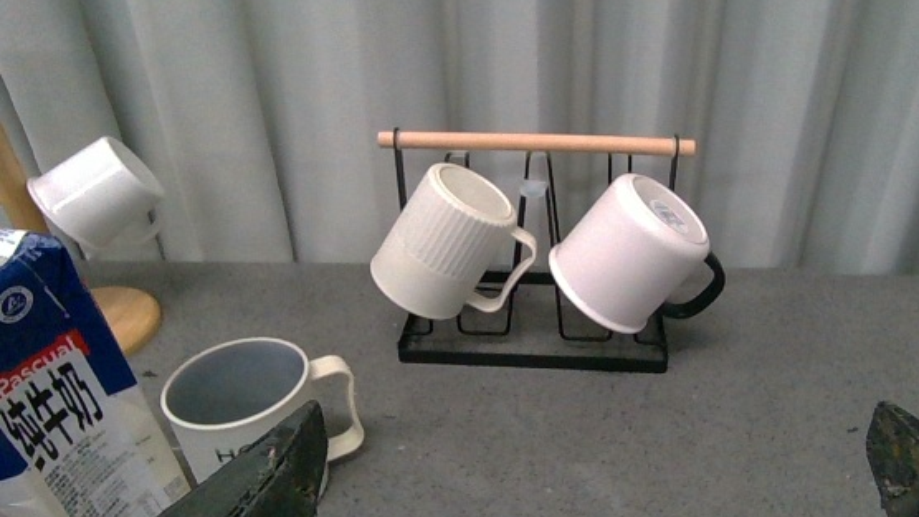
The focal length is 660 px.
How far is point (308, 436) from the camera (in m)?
0.09
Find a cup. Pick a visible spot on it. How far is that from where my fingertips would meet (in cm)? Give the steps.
Where the fingertips would meet: pixel (581, 418), depth ≈ 10.0 cm
Cup: pixel (457, 220), depth ≈ 46.7 cm
Ahead = object depth − fingertip depth = 46.7 − 10.0 = 36.7 cm
Right of the fingertips ≈ -6.0 cm
Down from the fingertips ≈ -5.8 cm
Total distance = √(ahead² + right² + down²) = √(36.7² + (-6.0)² + (-5.8)²) = 37.6 cm
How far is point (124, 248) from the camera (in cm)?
70.9
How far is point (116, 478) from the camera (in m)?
0.32
